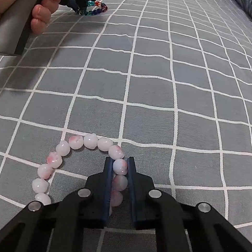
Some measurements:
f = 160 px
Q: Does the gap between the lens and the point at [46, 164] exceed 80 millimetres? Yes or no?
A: yes
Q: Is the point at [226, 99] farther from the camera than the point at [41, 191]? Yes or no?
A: yes
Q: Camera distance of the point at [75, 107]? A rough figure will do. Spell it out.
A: one hundred forty-three millimetres
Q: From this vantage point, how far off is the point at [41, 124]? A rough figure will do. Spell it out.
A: one hundred thirty-two millimetres
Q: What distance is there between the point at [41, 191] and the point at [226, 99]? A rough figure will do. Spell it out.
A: two hundred ten millimetres
